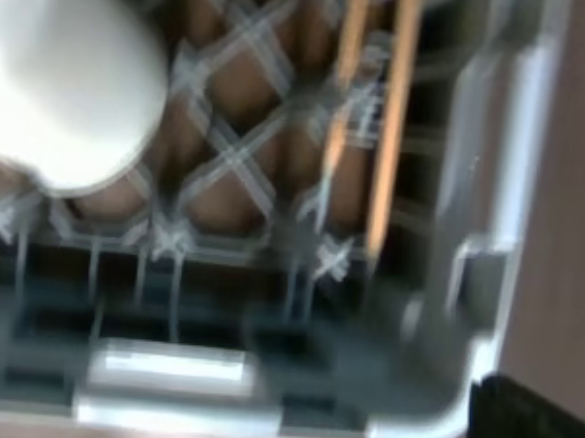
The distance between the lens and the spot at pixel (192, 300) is 287 mm.
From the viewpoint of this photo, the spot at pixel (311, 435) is 211 mm away.
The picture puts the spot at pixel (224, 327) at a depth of 279 mm.
